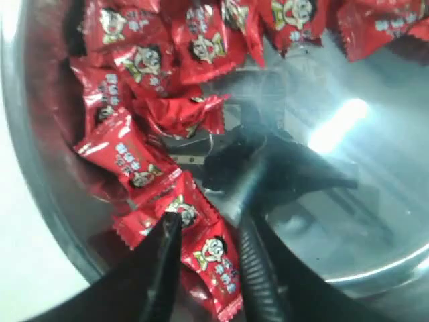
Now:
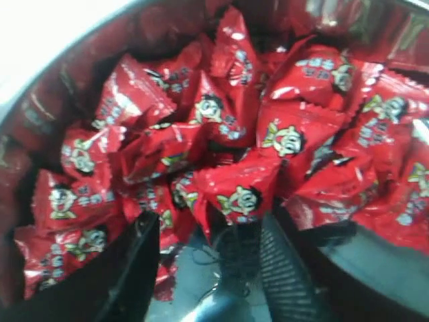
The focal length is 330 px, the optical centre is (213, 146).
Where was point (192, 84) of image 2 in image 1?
out of view
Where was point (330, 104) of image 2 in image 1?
out of view
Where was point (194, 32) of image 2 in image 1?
out of view
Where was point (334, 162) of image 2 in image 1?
out of view
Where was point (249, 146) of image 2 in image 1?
out of view
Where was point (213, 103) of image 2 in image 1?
out of view
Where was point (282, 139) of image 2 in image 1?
out of view
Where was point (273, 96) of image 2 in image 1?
out of view
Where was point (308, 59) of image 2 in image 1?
out of view
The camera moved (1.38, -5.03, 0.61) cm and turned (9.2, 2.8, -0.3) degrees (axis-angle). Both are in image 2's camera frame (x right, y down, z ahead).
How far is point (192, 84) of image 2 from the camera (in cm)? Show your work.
In image 1: out of view, so can't triangulate
Depth ≈ 13.1 cm
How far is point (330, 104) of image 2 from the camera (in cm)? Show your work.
In image 1: out of view, so can't triangulate
Depth ≈ 12.7 cm
